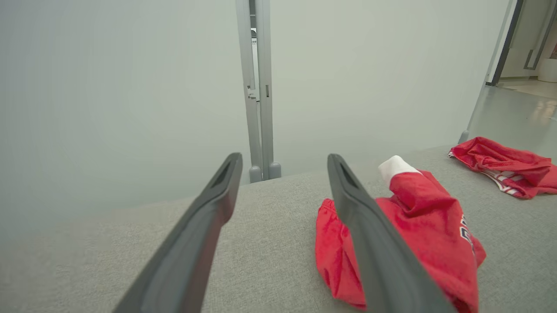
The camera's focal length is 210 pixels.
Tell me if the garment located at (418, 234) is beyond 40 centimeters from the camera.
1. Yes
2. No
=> 2
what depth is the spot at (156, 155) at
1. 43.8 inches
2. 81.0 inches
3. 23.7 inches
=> 3
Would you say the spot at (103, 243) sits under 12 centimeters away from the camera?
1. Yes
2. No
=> 2
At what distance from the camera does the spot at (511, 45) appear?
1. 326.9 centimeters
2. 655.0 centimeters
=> 1
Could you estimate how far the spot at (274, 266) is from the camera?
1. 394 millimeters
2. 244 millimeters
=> 2
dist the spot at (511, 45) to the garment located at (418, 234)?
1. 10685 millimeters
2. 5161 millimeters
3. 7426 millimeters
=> 2
